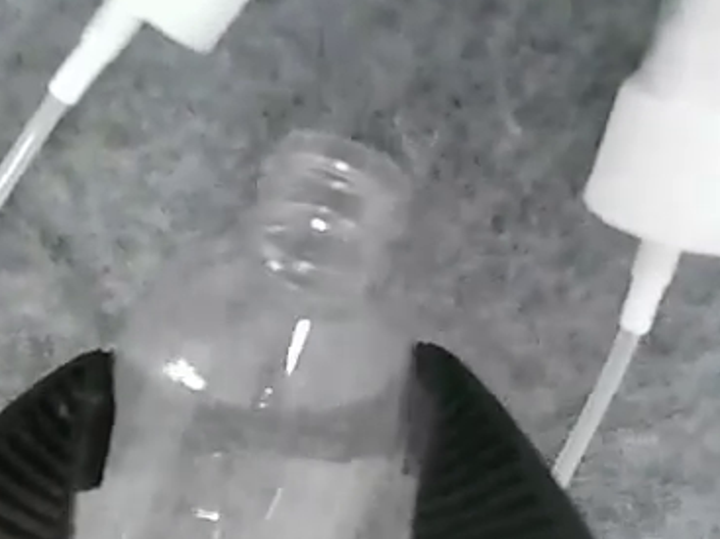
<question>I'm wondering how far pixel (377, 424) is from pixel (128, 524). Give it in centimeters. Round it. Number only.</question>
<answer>4</answer>
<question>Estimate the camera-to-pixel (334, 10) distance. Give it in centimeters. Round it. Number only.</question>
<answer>12</answer>
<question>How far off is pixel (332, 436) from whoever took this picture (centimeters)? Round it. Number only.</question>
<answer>13</answer>
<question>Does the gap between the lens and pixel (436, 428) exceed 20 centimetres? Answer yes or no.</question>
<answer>no</answer>
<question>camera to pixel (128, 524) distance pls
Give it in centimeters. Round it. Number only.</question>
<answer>14</answer>
